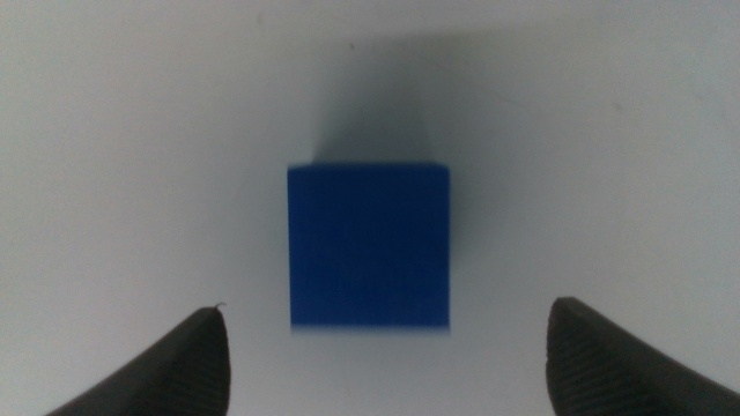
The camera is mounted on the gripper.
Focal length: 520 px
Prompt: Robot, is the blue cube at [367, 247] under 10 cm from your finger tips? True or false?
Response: True.

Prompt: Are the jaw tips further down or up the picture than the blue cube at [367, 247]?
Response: Down.

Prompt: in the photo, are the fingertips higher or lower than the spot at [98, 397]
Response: Higher.

